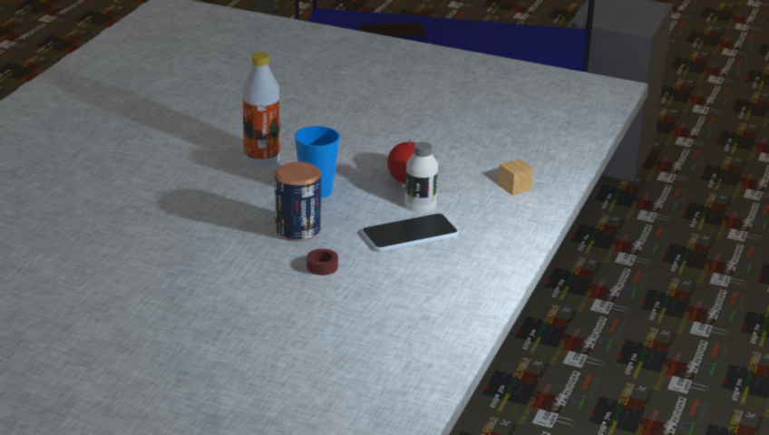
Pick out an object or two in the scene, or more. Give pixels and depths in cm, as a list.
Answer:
- can [297, 201]: 239.6 cm
- phone [409, 232]: 245.5 cm

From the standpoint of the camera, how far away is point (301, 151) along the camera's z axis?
99.12 inches

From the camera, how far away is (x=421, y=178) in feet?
8.193

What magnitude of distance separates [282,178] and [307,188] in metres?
0.044

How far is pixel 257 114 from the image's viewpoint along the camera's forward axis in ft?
8.545

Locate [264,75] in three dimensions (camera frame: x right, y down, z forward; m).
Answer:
(-0.207, -0.244, 2.585)

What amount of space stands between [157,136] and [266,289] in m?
0.560

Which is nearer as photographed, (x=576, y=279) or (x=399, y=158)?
(x=399, y=158)

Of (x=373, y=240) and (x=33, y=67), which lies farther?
(x=33, y=67)

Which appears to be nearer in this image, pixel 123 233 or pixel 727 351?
pixel 123 233

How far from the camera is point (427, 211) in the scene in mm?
2531

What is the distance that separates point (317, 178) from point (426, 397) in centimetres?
47.6

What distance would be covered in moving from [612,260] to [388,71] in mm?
931

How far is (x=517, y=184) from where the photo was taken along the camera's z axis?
101.76 inches

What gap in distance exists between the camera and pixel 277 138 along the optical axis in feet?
8.693

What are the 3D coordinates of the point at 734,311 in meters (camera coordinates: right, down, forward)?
(0.810, 0.217, 3.483)

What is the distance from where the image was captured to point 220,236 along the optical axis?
2441 millimetres

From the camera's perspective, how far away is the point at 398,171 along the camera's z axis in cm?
258.3
